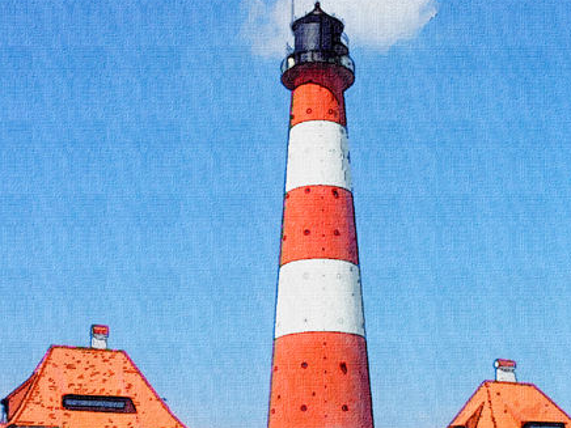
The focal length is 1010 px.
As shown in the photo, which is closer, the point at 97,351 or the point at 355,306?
the point at 355,306

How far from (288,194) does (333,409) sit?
9.35 metres

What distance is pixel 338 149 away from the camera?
42809 mm

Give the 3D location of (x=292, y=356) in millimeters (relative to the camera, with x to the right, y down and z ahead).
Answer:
(292, 5746, 40432)

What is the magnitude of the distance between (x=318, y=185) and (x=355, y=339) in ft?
21.6

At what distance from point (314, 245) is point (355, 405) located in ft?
21.9

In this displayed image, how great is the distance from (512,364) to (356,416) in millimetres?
16169

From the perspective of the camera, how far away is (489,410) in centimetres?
4913

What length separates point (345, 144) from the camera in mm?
43363

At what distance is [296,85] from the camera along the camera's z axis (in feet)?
146

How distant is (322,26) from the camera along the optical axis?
4440 cm

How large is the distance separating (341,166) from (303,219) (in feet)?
9.58

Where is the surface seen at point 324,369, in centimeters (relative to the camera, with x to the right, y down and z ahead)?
(153, 619, 3981)

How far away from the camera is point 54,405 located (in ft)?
147

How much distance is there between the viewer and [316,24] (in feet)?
146

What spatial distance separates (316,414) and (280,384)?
80.4 inches

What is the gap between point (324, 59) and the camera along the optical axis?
4362cm

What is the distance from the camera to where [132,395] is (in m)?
46.6

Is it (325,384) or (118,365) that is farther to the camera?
(118,365)

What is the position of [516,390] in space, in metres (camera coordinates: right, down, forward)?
(12.01, 9.19, 51.68)
